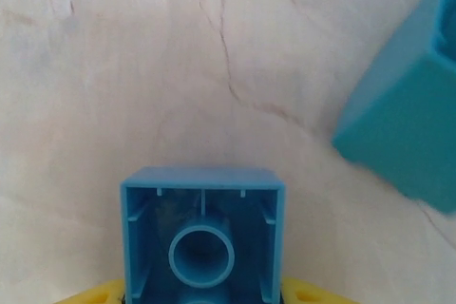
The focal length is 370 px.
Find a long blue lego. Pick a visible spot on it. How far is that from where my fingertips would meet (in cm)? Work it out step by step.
Where the fingertips would meet: at (201, 299), depth ≈ 9.3 cm
Long blue lego: at (203, 228), depth ≈ 7.2 cm
Forward = object depth - fingertip depth = 7.2 - 9.3 = -2.1 cm
Right of the fingertips ≈ 0.0 cm
Down from the fingertips ≈ -2.2 cm
Straight-line distance = √(forward² + right² + down²) = √((-2.1)² + 0.0² + (-2.2)²) = 3.0 cm
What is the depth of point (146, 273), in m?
0.080
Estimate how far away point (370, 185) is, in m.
0.093
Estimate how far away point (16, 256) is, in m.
0.107
